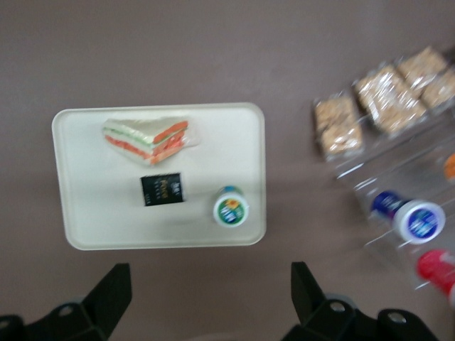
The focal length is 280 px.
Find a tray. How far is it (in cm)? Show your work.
Pixel: (85, 141)
Endpoints: (58, 181), (265, 173)
Apparent size = sqrt((265 - 58)^2 + (181 - 173)^2) = 207 px
True size ≈ 38.7 cm
Distance = focal length * true size / apparent size = 280 * 38.7 / 207 = 52.3 cm
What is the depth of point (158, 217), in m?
0.521
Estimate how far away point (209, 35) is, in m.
0.472
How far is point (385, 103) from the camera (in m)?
0.461
